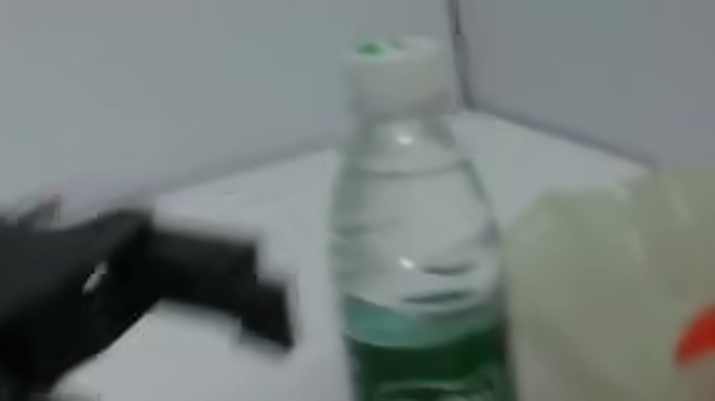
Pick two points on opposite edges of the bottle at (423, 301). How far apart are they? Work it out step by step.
Physical size ≈ 5.6 cm
Edge pixels: (341, 313), (503, 291)
Size in the image = √((503 − 341)² + (313 − 291)²) = 163 px
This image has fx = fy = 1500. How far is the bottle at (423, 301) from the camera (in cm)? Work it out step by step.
Distance = focal length × physical size / size in the image = 1500 × 5.6 / 163 = 51.5 cm
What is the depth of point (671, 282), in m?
0.683
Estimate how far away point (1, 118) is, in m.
0.946
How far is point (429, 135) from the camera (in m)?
0.506
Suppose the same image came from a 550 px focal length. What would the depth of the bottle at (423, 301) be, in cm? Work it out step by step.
Distance = focal length × physical size / size in the image = 550 × 5.6 / 163 = 18.9 cm
